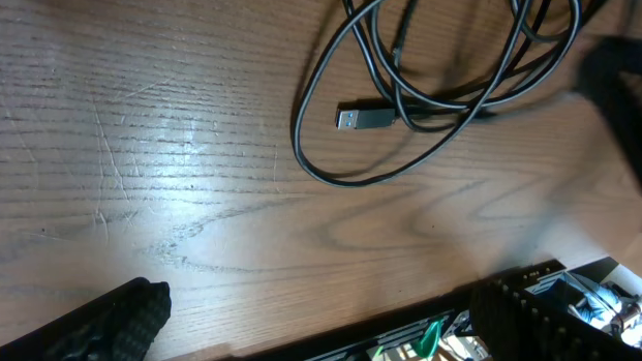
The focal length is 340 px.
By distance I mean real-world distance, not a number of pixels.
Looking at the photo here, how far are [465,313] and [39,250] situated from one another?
479 millimetres

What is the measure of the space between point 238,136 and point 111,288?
128 millimetres

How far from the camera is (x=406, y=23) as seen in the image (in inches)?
7.32

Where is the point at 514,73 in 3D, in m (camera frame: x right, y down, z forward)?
(0.146, -0.081, 0.252)

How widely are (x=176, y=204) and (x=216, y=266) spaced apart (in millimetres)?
66

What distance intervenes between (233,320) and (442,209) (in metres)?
0.218

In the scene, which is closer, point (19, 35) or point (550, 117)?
point (19, 35)

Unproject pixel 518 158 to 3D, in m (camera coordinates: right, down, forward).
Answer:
(0.198, -0.022, 0.334)

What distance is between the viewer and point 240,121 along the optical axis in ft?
0.589

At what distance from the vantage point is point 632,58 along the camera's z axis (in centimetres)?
30.9

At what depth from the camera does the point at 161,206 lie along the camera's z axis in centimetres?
19.0

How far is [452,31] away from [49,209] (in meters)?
0.242

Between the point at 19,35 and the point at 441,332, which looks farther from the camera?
the point at 441,332

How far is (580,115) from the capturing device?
0.338 metres

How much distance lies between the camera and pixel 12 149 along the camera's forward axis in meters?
0.141

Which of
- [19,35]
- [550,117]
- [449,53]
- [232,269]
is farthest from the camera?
[550,117]

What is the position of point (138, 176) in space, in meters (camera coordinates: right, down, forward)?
(-0.095, -0.002, 0.173)

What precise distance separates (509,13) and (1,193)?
0.975 ft

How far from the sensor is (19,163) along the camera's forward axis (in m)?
0.146

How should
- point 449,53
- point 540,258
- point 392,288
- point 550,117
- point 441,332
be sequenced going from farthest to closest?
point 540,258, point 441,332, point 392,288, point 550,117, point 449,53

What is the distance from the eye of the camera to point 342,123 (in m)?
0.207

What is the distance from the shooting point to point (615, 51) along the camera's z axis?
295 mm

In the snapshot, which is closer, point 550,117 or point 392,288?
point 550,117
